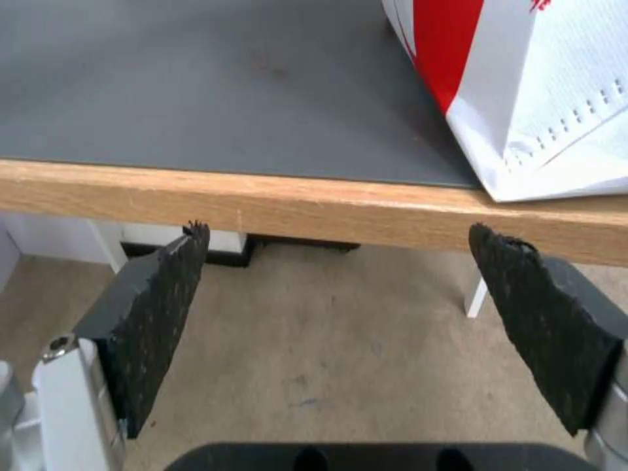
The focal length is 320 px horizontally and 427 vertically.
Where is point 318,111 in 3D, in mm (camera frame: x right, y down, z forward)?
(2, -68, 233)

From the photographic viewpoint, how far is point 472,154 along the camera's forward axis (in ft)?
0.550

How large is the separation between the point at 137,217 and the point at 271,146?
0.318ft

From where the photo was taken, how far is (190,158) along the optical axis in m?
0.216

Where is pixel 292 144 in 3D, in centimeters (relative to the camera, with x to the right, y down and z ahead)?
(-1.5, -4.5, 21.5)

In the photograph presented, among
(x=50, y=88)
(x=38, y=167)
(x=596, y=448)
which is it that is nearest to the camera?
(x=596, y=448)

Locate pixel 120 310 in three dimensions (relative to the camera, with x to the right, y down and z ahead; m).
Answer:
(-0.050, 0.015, 0.081)

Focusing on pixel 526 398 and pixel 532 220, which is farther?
pixel 526 398

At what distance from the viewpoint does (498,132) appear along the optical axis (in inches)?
6.13

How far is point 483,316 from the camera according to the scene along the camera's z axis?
1.075m

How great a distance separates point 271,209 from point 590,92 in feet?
0.535

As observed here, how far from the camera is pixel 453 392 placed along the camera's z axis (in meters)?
0.927

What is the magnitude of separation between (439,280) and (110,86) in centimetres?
111.4

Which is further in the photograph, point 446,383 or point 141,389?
point 446,383

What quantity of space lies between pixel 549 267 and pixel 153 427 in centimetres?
104.4

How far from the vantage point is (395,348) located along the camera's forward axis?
100.2 cm

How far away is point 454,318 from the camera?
1.067 meters

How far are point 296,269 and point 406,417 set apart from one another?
1.739ft

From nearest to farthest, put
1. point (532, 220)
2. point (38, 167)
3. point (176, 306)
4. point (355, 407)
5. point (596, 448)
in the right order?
point (596, 448) < point (176, 306) < point (532, 220) < point (38, 167) < point (355, 407)

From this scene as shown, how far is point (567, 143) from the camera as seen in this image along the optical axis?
151 millimetres

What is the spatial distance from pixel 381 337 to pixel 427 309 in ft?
0.624

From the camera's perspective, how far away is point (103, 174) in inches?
8.40
